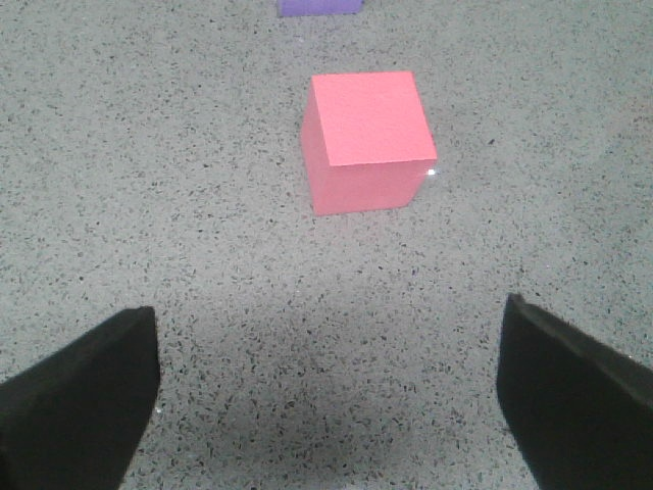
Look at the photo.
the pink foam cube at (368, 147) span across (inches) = 3.0
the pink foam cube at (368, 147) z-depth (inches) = 10.3
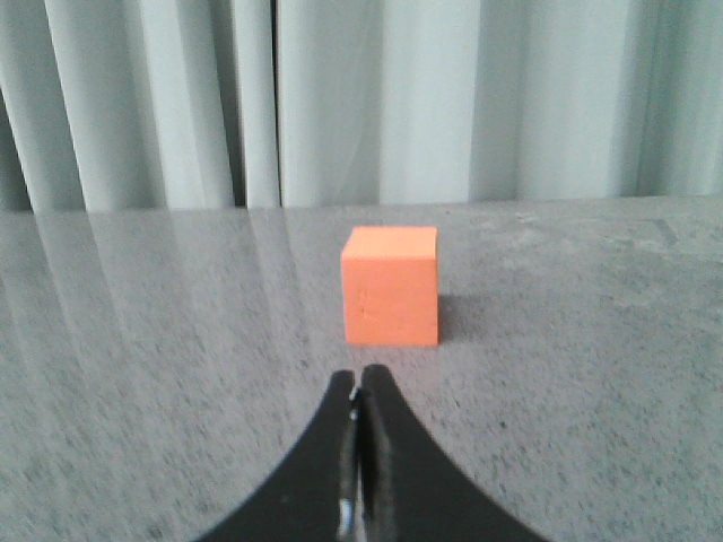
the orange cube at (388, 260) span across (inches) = 2.3
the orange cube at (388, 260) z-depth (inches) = 13.5
